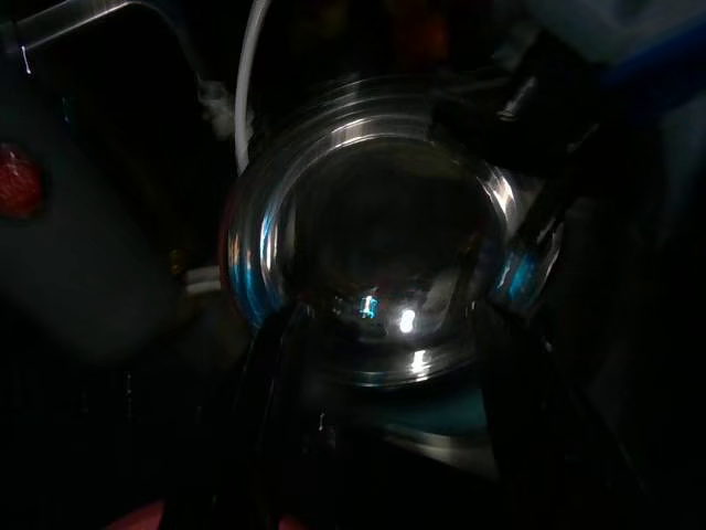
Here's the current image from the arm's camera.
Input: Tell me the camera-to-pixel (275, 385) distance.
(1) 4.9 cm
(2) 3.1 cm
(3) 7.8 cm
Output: (3) 7.8 cm
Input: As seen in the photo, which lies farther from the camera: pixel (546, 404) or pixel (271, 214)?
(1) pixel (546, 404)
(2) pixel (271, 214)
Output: (2) pixel (271, 214)
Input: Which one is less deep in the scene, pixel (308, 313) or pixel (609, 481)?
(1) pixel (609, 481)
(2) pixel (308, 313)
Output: (1) pixel (609, 481)
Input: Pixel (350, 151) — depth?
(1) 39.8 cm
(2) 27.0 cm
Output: (2) 27.0 cm
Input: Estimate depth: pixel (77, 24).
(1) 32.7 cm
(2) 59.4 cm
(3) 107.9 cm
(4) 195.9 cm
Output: (1) 32.7 cm
